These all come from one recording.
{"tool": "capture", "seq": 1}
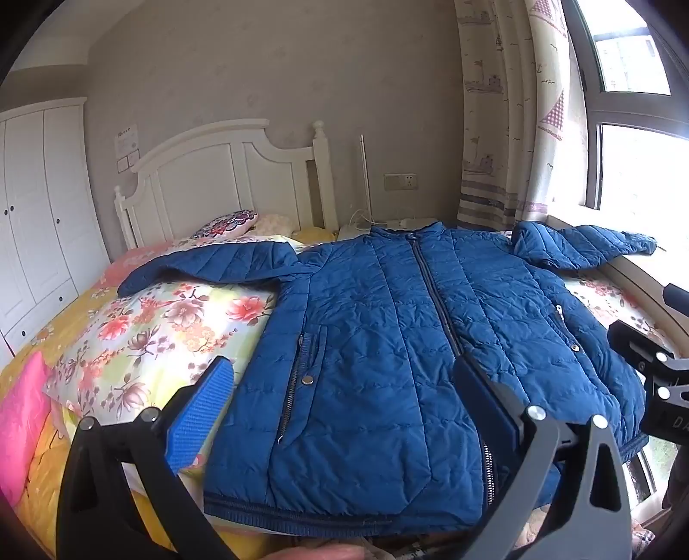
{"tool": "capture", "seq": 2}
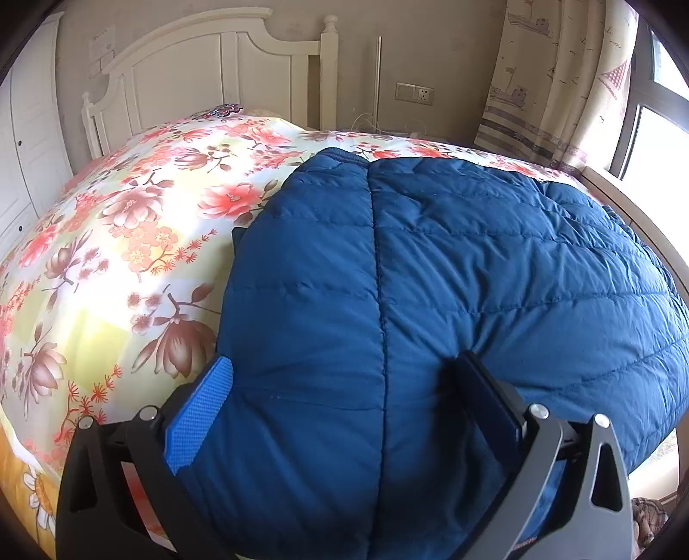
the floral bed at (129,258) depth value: 17 cm.
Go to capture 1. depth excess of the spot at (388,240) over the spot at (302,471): 44 cm.
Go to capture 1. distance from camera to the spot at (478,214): 100 cm.
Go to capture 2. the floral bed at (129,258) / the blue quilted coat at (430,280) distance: 23 cm.
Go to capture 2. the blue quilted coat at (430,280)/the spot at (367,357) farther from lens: The blue quilted coat at (430,280).
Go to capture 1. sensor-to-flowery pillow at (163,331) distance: 35 cm.
